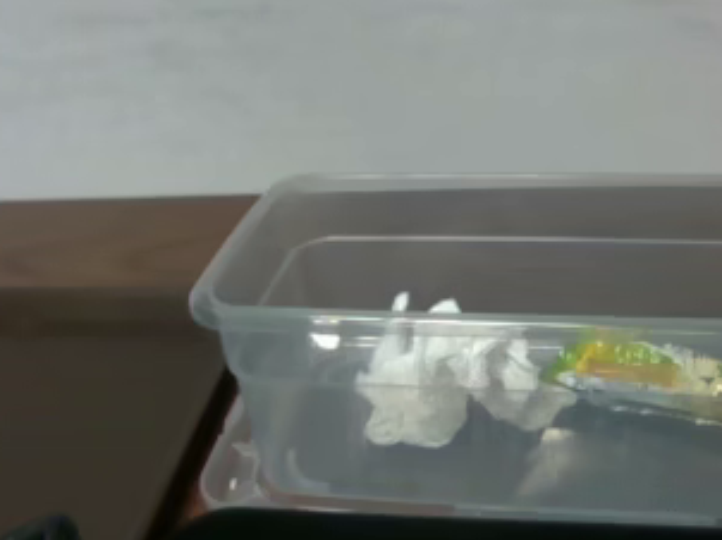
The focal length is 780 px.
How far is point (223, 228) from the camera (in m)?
0.571
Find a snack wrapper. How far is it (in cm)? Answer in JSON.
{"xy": [634, 376], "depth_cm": 28.2}
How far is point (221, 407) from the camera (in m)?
0.386
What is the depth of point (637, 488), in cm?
30.9
